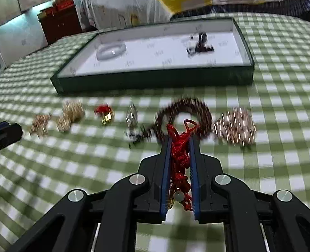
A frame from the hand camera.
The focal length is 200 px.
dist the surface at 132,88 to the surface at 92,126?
8.4 cm.
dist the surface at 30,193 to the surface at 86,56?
31.8 cm.
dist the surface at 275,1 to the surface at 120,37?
89.0 cm.
